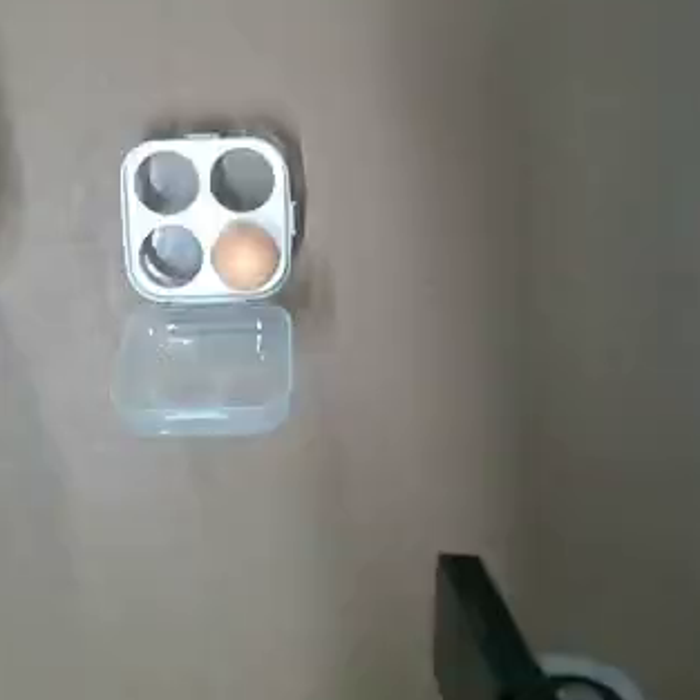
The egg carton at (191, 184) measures 107 mm across.
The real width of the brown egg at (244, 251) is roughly 40 mm.
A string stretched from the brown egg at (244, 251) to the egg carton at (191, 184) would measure 58 mm.
